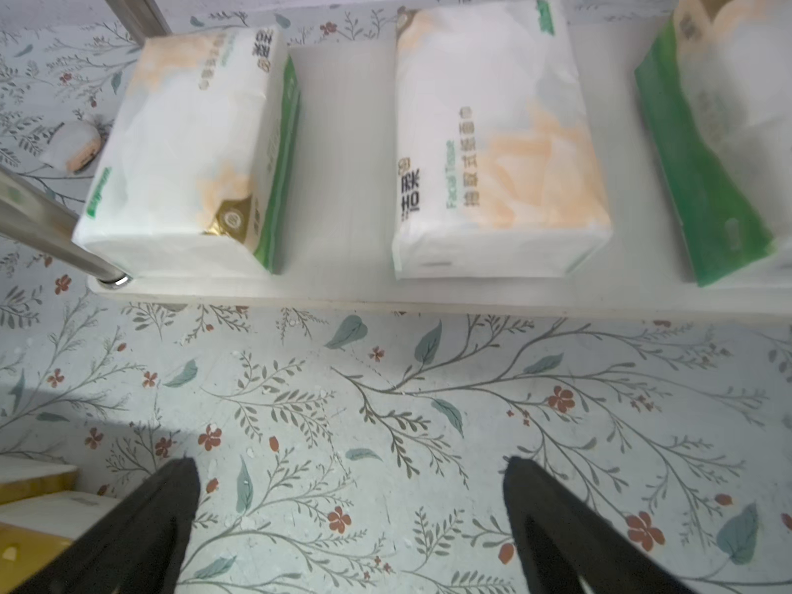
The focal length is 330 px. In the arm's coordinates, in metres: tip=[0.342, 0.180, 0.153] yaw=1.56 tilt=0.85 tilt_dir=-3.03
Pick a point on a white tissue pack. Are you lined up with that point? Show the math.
White tissue pack: pixel (501, 190)
Spot straight below the gripper: (382, 454)
Error right in the image ≈ 0.060 m
Error up in the image ≈ 0.099 m
Image right, in the arm's axes = (cos(yaw), sin(yaw)) = (cos(1.56), sin(1.56)) = (0.011, 1.000)
Image up, in the arm's axes = (-sin(yaw), cos(yaw)) = (-1.000, 0.011)
Move = error right × image right + error up × image up = 0.060 × (0.011, 1.000) + 0.099 × (-1.000, 0.011) = (-0.098, 0.061) m
Goal = tip + move = (0.342, 0.180) + (-0.098, 0.061) = (0.244, 0.241) m
Length of the move = √((-0.098)² + 0.061²) = 0.115 m
Lined up (within 0.02 m)? 0.115 ≥ 0.02, so no
